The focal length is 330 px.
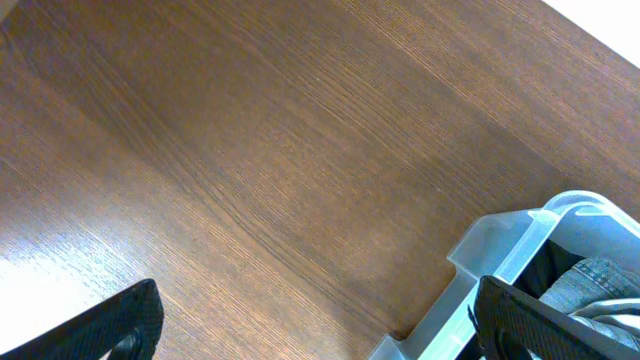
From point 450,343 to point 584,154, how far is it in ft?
0.925

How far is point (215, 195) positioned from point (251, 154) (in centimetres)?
6.0

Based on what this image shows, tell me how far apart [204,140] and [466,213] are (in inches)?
11.84

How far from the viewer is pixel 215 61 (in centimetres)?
37.0

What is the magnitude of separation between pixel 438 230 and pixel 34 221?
1.470 feet

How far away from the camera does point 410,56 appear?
1.205 feet

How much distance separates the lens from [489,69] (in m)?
0.365

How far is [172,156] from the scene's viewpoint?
1.188ft

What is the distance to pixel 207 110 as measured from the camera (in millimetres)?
365

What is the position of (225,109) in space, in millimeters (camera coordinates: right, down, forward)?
(-108, -80, 365)

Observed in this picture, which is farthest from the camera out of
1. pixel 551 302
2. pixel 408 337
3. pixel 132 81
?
pixel 132 81

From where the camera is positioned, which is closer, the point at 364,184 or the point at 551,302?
the point at 551,302

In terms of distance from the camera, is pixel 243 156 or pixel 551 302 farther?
pixel 243 156

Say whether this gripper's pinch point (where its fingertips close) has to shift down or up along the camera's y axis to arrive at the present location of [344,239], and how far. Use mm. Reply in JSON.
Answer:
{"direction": "down", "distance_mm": 30}

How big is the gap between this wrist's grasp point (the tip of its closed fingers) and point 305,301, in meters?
0.272

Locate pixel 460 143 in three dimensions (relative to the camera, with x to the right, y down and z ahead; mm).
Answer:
(155, -42, 359)

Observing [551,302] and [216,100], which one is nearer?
[551,302]

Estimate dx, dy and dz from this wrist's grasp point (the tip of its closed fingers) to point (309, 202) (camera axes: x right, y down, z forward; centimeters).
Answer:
(-1.2, -1.0, 26.2)

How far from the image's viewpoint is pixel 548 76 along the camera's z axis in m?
0.363

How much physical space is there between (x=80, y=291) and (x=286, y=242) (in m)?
0.233

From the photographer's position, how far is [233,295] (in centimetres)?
35.1

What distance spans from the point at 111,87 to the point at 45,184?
0.432 ft

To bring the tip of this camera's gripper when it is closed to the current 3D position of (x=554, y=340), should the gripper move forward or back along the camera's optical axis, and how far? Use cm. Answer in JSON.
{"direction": "back", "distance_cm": 3.1}

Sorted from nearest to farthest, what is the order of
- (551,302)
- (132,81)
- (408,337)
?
(551,302) → (408,337) → (132,81)

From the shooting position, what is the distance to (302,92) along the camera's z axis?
0.366 m

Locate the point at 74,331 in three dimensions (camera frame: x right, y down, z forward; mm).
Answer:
(-49, 30, 64)

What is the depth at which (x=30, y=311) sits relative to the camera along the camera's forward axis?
13.86 inches
